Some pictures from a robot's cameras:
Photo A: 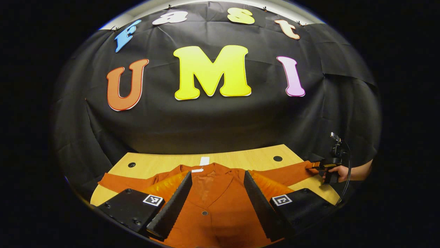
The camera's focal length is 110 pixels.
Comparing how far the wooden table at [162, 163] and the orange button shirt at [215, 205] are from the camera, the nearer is the orange button shirt.
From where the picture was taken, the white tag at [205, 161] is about 0.578 m away.
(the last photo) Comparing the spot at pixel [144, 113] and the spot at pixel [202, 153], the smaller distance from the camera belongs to the spot at pixel [144, 113].
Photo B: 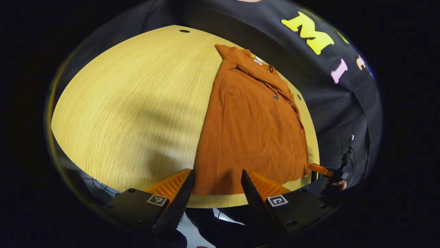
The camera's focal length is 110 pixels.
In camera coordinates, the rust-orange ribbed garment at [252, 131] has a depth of 0.228 m.
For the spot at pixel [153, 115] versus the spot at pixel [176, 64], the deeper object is the spot at pixel [176, 64].
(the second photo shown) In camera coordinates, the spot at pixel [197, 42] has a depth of 0.297 m.
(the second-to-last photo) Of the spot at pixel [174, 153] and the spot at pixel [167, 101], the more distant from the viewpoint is the spot at pixel [174, 153].
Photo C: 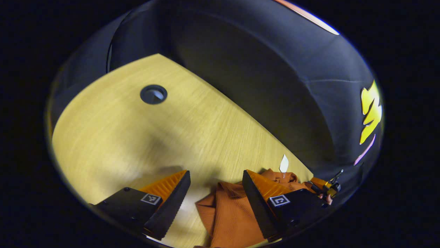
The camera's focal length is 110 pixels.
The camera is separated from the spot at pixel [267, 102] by 0.292 m.
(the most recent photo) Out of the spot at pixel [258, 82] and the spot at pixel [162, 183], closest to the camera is the spot at pixel [162, 183].
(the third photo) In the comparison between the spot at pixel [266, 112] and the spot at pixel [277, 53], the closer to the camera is the spot at pixel [277, 53].
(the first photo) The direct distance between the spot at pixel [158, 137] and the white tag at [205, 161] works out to 0.295 m.
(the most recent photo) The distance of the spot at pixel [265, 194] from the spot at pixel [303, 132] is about 0.364 m.
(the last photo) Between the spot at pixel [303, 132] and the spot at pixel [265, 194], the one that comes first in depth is the spot at pixel [265, 194].
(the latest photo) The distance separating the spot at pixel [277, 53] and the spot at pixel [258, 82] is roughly 0.101 m.
